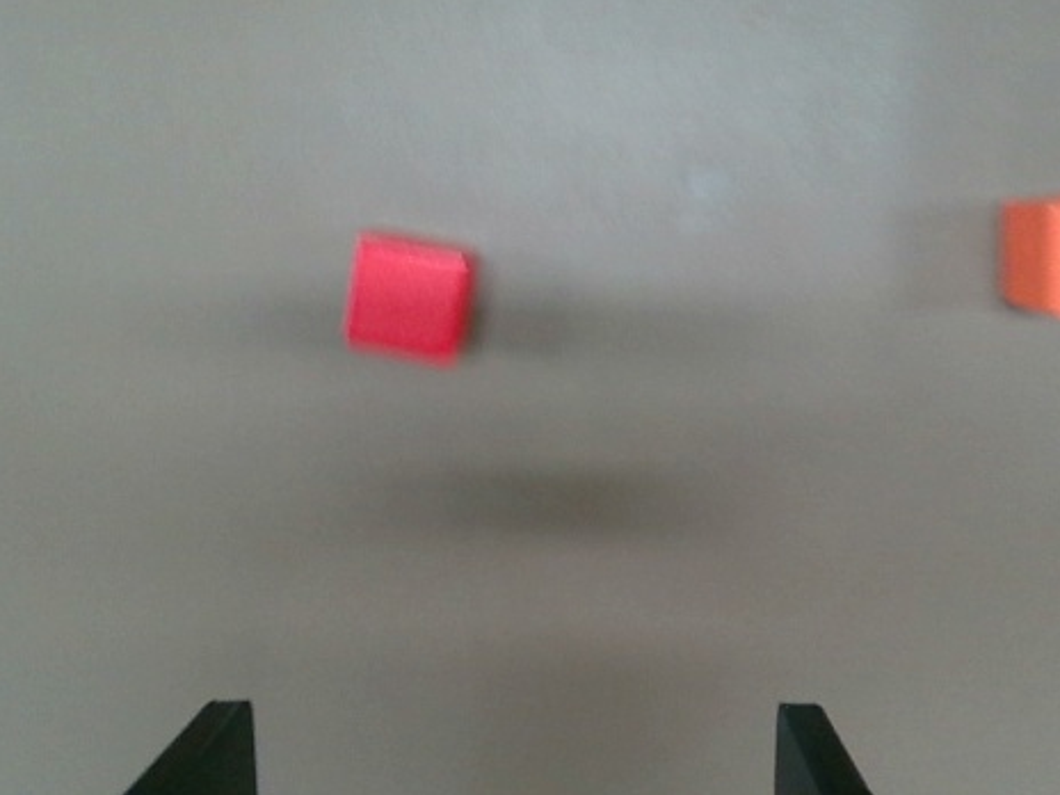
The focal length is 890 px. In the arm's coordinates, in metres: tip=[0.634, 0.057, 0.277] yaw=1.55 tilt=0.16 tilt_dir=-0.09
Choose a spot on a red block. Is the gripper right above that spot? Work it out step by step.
Red block: at (412, 288)
Going straight down, the gripper lands at: (558, 377)
Gap right in the image: about -0.062 m
Gap up in the image: about 0.050 m
Image right, in the arm's axes = (cos(yaw), sin(yaw)) = (cos(1.55), sin(1.55)) = (0.021, 1.000)
Image up, in the arm's axes = (-sin(yaw), cos(yaw)) = (-1.000, 0.021)
Move = gap right * image right + gap up * image up = -0.062 * (0.021, 1.000) + 0.050 * (-1.000, 0.021) = (-0.051, -0.061) m
New position = tip + move = (0.634, 0.057) + (-0.051, -0.061) = (0.583, -0.004) m
Length of the move = sqrt((-0.051)^2 + (-0.061)^2) = 0.080 m
Lined up (within 0.02 m)? 0.080 >= 0.02, so no
